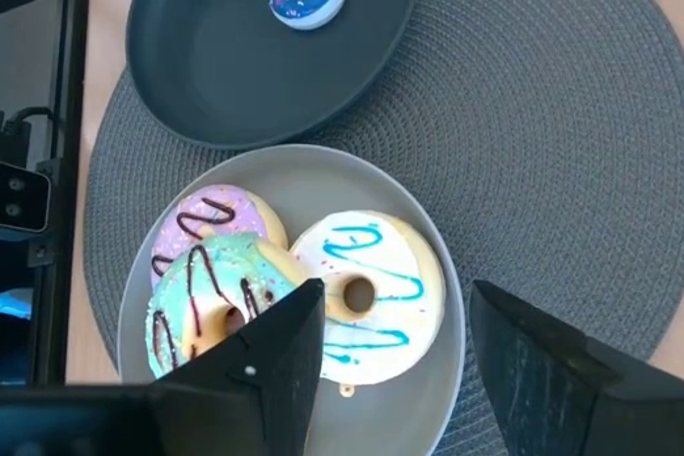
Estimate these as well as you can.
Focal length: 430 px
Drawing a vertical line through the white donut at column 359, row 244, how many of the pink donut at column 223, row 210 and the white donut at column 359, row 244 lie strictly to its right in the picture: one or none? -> none
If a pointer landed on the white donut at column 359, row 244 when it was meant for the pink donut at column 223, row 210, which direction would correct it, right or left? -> left
